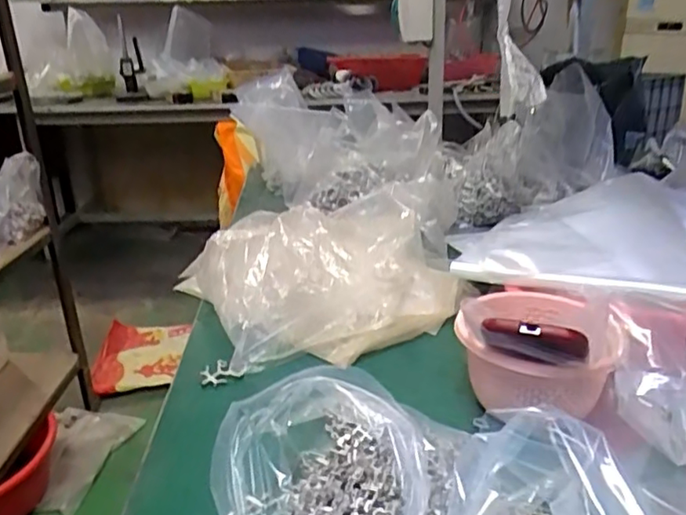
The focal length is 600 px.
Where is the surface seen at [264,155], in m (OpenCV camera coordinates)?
(-0.168, -0.218, 1.280)

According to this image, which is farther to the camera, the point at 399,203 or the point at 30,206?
the point at 30,206

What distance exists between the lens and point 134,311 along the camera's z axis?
230.8 centimetres

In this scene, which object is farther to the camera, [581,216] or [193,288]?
[193,288]

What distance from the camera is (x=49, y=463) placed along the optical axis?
4.930ft

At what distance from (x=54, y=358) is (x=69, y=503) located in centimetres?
42.2

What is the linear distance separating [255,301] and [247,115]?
0.72 meters

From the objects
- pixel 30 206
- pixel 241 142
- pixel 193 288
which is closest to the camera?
pixel 193 288

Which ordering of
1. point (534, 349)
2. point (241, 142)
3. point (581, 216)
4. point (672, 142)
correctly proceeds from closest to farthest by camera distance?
point (534, 349), point (581, 216), point (672, 142), point (241, 142)

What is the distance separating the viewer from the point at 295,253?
2.315ft

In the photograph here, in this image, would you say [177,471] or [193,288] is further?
[193,288]

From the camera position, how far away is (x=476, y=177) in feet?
3.33

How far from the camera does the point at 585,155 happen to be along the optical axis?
916 mm

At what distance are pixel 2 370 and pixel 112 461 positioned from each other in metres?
0.37

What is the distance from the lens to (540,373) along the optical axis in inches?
19.64

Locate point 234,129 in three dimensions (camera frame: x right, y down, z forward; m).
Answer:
(-0.289, -0.340, 1.592)

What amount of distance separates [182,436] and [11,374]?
1215 millimetres

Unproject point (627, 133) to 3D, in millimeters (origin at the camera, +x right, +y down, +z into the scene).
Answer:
(500, -217, 1060)

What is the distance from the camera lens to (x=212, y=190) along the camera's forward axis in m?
2.78

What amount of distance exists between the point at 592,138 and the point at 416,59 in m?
1.26

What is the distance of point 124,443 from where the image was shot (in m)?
1.61

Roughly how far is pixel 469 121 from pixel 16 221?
1.41 metres

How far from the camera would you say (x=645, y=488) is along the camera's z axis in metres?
0.47
